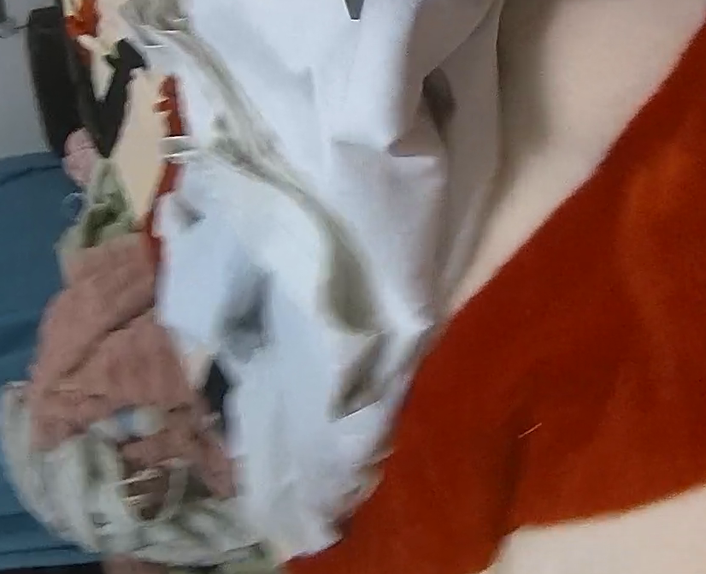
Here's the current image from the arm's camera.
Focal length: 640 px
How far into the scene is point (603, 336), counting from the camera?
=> 6.0 in
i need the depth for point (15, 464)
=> 51.4 in
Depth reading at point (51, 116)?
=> 74.5 in
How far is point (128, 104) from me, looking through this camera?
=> 27.1 in
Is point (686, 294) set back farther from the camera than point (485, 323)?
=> no
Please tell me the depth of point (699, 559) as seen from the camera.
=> 5.5 in
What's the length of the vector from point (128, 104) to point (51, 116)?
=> 57.1 in
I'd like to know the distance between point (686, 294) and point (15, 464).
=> 59.9 in
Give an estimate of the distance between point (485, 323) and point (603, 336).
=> 1.7 in
